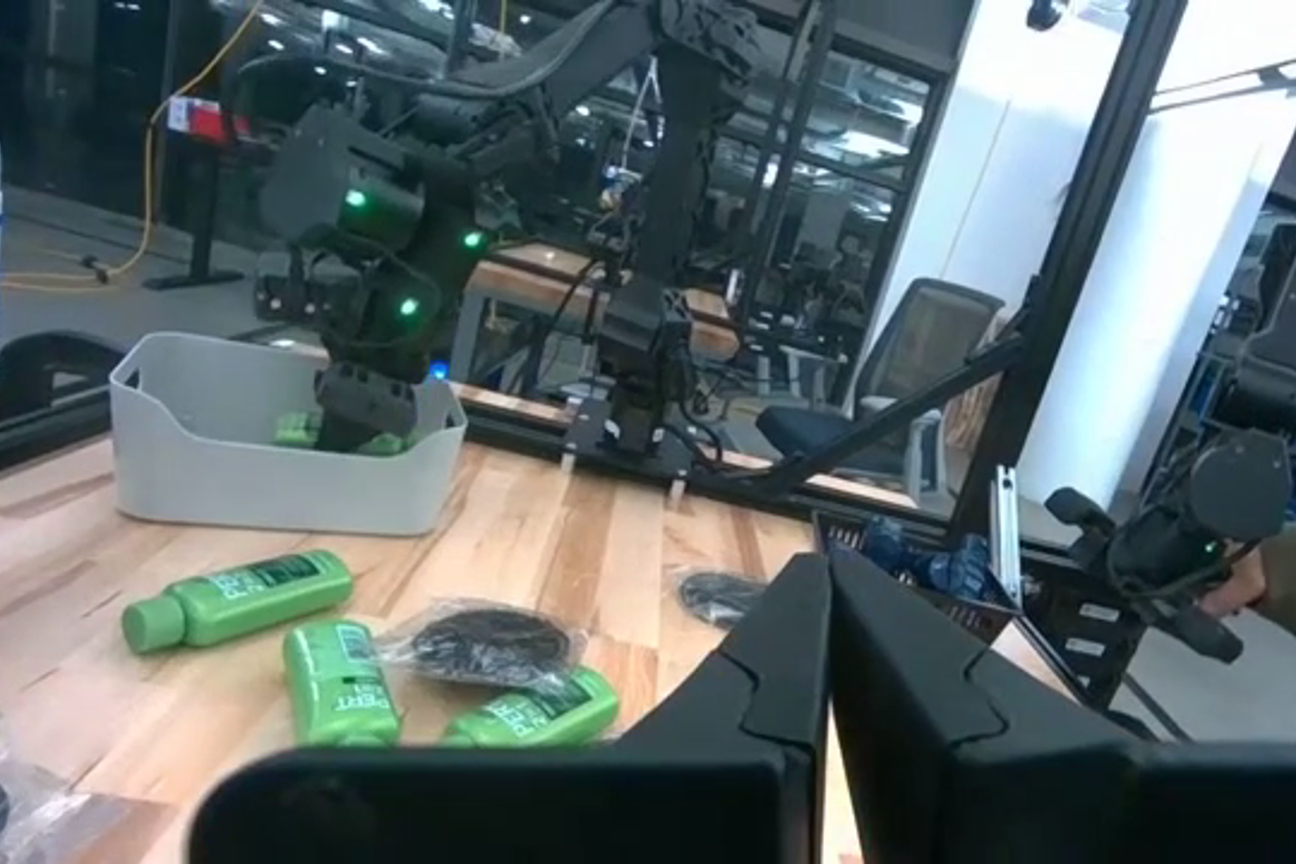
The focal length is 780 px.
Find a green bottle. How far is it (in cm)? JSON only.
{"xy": [214, 608], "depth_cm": 36.5}
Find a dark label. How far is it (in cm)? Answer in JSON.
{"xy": [279, 572], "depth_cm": 40.2}
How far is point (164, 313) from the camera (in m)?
3.163
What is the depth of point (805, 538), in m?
0.746
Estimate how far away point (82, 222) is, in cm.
363.4
